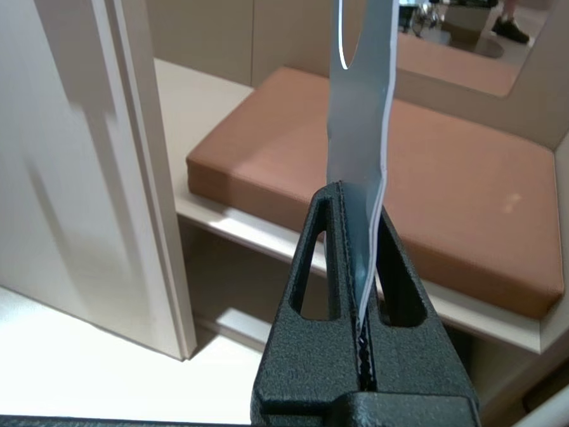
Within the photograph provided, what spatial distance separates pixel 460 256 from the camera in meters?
0.658

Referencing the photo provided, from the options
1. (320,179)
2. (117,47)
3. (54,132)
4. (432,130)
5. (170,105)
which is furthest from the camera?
(170,105)

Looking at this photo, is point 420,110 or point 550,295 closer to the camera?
point 550,295

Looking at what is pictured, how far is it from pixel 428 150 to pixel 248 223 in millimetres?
402

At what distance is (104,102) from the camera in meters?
0.544

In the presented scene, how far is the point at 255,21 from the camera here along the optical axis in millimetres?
1025

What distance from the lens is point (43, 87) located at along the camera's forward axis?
57.0 cm

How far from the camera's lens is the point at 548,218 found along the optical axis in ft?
2.383

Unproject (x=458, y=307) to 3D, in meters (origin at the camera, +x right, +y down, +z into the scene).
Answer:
(0.300, 0.161, 0.688)

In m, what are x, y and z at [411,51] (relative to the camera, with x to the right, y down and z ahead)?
(0.290, -0.369, 0.925)

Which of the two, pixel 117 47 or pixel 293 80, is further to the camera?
pixel 293 80

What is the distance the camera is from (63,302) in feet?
3.461

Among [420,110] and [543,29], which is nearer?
[543,29]

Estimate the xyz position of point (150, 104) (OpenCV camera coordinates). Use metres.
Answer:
(-0.178, -0.146, 0.561)

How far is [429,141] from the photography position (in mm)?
870

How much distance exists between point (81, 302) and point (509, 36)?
1.147m

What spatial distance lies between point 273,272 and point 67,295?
51.0 centimetres

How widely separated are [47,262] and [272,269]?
1.767ft

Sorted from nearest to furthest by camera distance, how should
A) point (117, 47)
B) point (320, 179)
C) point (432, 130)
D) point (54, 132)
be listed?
1. point (117, 47)
2. point (54, 132)
3. point (320, 179)
4. point (432, 130)

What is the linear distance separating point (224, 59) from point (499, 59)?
68.9cm

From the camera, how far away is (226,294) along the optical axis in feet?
3.583

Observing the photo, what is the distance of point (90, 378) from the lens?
0.991 m

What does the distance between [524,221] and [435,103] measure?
380mm
